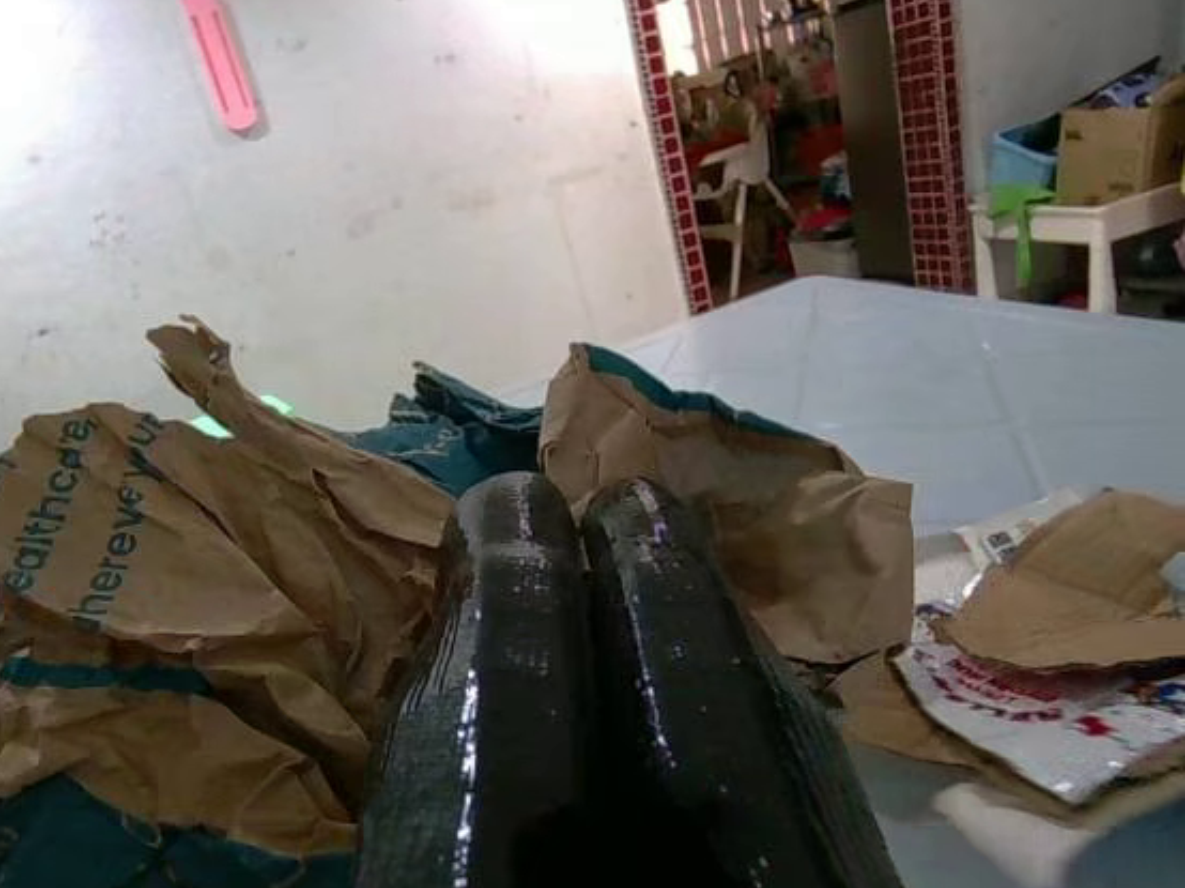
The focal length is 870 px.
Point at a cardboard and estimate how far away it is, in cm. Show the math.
Location: (811, 533)
Edge pixels: (547, 410), (909, 603)
Size in the image = √((909 - 547)² + (603 - 410)²) = 410 px
Actual size ≈ 5.1 cm
Distance = focal length · actual size / size in the image = 870 · 5.1 / 410 = 10.8 cm
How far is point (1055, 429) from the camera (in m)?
0.423
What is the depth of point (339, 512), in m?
0.117
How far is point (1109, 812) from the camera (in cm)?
21.5
